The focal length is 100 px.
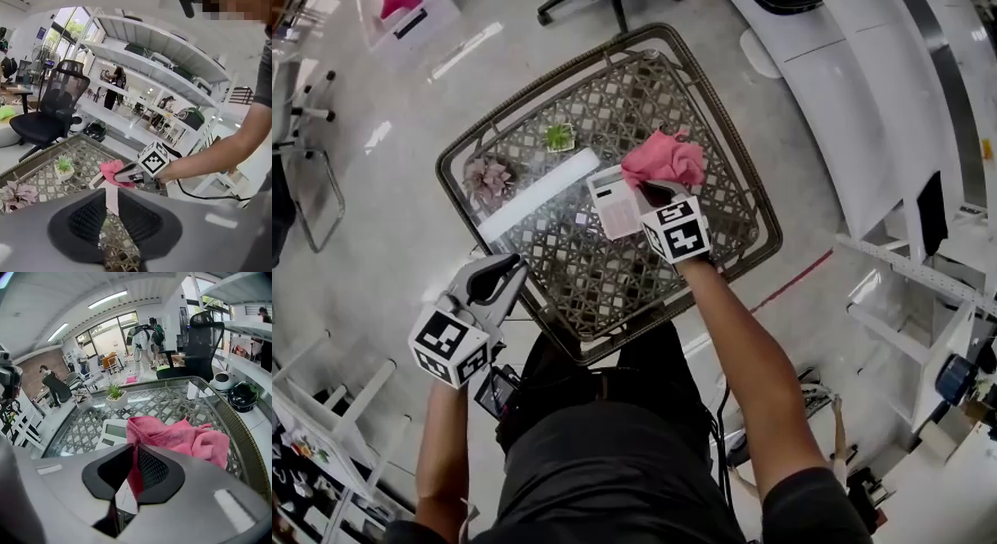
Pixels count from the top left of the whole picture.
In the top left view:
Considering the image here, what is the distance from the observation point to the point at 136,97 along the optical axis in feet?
3.651

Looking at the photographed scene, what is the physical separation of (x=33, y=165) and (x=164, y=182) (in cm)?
47.1

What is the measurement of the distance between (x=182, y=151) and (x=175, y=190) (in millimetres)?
779

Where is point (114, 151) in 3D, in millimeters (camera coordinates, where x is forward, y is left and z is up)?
(608, 131, -100)

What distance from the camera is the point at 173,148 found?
175.9 cm

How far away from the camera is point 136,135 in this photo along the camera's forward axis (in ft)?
4.302

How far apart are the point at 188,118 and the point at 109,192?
1220 mm

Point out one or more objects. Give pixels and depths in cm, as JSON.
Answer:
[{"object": "cloth", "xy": [112, 169], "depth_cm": 36.5}]

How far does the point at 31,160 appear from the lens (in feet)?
0.781

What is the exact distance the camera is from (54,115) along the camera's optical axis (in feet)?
2.941

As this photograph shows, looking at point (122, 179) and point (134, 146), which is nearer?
point (122, 179)

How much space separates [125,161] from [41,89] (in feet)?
6.755

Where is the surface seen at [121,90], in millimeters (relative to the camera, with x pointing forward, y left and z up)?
(1087, 152, 528)

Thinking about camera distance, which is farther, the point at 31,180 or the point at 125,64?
the point at 125,64

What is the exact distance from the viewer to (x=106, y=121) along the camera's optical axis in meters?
1.178

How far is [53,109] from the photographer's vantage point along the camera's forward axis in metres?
0.881

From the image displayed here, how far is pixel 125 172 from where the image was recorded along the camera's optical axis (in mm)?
329

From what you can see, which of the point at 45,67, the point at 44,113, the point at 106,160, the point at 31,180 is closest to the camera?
the point at 31,180
